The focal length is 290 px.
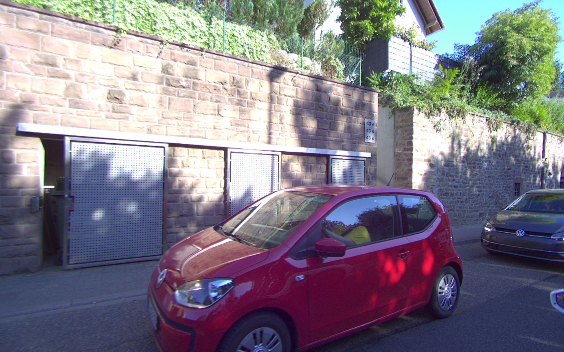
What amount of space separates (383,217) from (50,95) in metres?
5.11

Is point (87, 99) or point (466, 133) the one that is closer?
point (87, 99)

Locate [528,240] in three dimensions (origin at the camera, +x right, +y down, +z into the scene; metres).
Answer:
(4.52, 1.11, 5.35)

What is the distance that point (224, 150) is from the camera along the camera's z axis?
5.82 m

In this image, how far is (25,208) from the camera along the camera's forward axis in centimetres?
431

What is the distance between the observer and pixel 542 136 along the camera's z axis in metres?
13.2

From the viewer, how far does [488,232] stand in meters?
5.88

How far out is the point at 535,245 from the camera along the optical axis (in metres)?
5.28

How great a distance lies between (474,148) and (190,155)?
988cm

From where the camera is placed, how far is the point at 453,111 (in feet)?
31.0

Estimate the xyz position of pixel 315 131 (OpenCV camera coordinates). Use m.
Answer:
(0.77, -1.10, 7.06)

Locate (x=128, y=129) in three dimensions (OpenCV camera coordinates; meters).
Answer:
(-2.71, -0.82, 5.04)

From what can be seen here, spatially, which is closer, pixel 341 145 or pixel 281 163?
pixel 281 163

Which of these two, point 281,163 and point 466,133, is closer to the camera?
point 281,163

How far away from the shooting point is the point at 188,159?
218 inches

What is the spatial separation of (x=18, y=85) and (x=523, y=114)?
17.8 metres

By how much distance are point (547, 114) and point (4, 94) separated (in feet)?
68.8

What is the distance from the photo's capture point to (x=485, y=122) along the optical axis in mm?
10613

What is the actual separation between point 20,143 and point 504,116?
14.4 meters

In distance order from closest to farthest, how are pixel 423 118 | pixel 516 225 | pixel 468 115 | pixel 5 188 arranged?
pixel 5 188, pixel 516 225, pixel 423 118, pixel 468 115

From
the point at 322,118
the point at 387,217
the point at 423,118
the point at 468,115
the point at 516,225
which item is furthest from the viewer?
the point at 468,115

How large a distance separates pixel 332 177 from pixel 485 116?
280 inches

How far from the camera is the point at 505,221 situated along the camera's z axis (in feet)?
18.8
